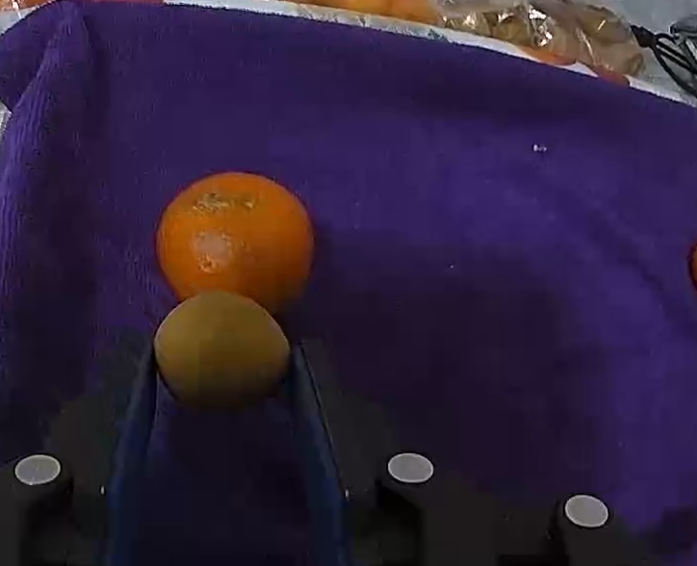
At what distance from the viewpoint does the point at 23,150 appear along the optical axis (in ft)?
0.436

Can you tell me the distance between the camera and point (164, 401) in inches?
5.52

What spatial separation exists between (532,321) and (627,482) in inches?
2.56

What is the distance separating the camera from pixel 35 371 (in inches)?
4.52

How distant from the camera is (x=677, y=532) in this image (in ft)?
0.543

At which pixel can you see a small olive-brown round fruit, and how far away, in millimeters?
(221, 351), 111 millimeters

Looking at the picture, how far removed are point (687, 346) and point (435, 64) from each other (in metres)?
0.156

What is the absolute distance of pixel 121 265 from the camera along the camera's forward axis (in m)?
0.156

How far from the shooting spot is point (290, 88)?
207 mm

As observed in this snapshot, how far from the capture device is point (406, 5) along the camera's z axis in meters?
0.263

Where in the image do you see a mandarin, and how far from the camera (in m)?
(236,241), 0.143 m

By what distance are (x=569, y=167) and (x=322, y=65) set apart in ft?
0.410

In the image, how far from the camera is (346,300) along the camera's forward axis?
17.7 cm

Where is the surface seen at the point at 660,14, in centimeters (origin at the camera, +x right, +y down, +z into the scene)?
(23.1, -17.3, 34.5)

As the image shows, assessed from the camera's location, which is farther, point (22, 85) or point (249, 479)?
point (22, 85)

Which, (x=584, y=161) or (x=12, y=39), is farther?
(x=584, y=161)

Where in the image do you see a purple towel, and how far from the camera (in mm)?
(472, 192), 225 mm

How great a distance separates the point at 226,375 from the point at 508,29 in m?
0.264

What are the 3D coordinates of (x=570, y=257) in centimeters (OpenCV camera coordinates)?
(8.8, -0.8, 22.2)

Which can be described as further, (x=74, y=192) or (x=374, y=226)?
(x=374, y=226)
